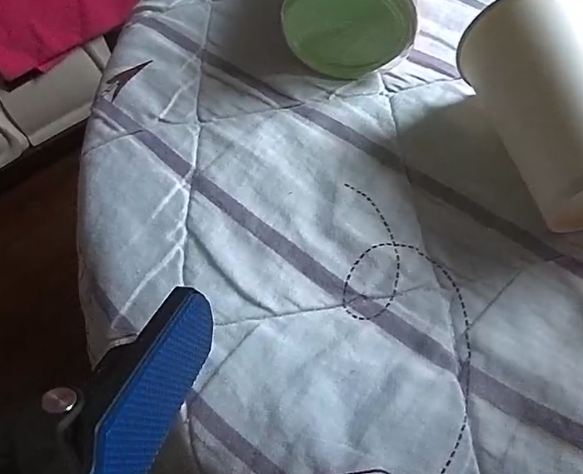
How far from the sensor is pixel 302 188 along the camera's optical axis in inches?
8.55

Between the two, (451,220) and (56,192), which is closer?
(451,220)

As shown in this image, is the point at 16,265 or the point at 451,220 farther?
the point at 16,265

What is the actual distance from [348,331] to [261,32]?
180mm

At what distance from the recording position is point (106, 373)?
0.297 feet

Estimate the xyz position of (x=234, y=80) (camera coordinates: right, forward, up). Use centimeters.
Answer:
(-3.1, 25.9, 8.0)

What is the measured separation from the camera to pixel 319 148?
0.227m

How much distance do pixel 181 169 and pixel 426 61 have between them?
0.135m

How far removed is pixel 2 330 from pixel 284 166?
106.2 centimetres

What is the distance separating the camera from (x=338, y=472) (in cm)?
15.8

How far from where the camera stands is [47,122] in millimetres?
1106

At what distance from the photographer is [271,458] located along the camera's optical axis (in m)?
0.164

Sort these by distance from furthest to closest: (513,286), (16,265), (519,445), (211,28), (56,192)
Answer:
(56,192)
(16,265)
(211,28)
(513,286)
(519,445)

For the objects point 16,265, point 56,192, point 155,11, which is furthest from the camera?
point 56,192

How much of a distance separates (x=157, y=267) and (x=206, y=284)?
0.024 m

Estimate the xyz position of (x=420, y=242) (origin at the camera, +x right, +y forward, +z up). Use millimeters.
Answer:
(50, 196, -3)

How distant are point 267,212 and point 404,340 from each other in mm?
77

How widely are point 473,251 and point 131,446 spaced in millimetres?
148

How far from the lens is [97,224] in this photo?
0.753ft

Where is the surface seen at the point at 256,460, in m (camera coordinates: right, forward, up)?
(-0.015, 0.165, -0.077)

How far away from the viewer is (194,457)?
173mm

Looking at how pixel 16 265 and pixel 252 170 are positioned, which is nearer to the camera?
pixel 252 170

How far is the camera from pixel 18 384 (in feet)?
3.119
